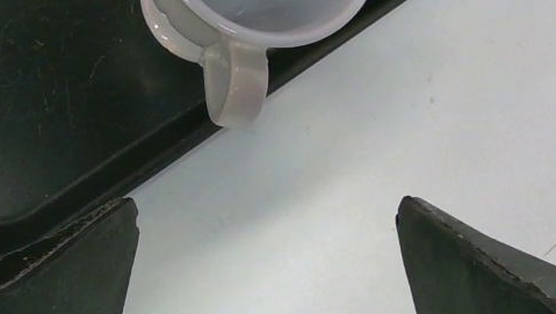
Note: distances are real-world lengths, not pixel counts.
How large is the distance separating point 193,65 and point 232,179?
0.06m

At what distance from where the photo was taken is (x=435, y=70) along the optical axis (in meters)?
0.31

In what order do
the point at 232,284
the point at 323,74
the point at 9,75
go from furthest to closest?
1. the point at 323,74
2. the point at 232,284
3. the point at 9,75

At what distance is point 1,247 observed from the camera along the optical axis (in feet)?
0.68

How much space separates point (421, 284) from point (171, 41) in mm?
169

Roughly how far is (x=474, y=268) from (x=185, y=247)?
0.17 m

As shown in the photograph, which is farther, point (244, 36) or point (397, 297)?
point (397, 297)

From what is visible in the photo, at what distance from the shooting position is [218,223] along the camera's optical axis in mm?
255

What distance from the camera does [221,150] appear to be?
255 mm

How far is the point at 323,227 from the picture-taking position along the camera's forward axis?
276 mm

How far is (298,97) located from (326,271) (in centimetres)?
9.7

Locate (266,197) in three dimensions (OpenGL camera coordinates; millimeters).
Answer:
(-6, -21, -264)

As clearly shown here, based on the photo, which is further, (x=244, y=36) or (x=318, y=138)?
(x=318, y=138)

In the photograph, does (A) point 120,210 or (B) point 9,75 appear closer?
(A) point 120,210

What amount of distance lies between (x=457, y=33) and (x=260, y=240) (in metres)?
0.18

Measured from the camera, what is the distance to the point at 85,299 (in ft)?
0.35

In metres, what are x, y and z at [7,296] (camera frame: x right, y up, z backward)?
(-0.042, -0.022, -0.076)

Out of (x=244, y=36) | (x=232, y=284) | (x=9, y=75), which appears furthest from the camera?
(x=232, y=284)

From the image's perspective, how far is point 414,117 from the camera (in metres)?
0.30

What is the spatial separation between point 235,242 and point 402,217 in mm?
126

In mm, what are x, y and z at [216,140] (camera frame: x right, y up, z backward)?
(-32, 8, -254)

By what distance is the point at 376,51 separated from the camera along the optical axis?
0.956 feet

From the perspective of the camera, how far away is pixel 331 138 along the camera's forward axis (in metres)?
0.28
